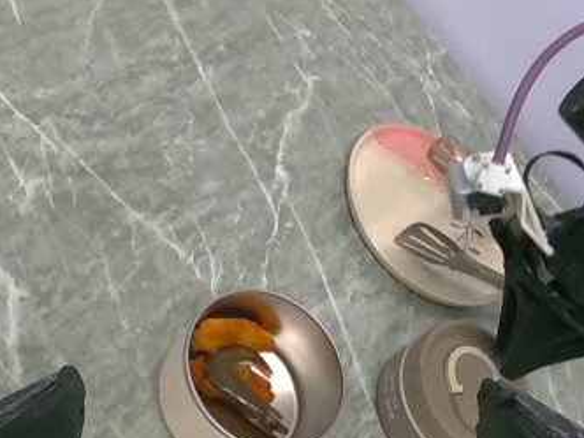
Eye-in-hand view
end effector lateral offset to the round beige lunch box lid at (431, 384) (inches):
right: 4
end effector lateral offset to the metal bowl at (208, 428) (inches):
left: 2
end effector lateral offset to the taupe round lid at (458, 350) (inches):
right: 5
